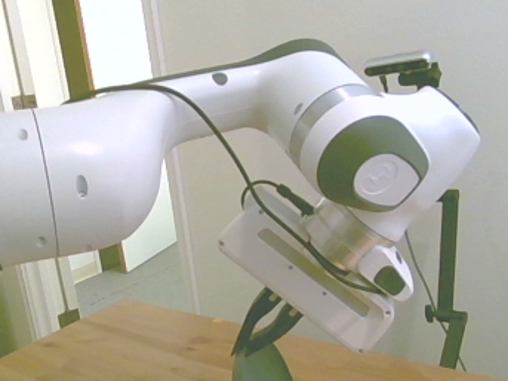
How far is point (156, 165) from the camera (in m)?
0.41
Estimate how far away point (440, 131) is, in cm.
49.5
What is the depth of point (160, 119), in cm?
44.8
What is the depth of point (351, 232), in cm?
54.8
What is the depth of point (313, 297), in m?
0.60
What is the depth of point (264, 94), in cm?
53.0
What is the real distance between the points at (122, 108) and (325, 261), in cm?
26.8
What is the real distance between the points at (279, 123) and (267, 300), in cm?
20.2
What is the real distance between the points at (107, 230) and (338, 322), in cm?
30.6
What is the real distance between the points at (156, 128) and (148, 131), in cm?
1.8
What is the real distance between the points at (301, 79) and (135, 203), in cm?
20.1
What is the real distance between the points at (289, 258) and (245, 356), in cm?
13.2
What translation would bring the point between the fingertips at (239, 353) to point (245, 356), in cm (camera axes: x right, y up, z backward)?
0.6, -0.1, 1.3
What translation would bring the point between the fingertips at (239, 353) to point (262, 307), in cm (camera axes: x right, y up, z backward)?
2.4, 5.7, 3.7
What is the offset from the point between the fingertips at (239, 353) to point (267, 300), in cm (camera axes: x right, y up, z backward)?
2.8, 6.6, 4.2
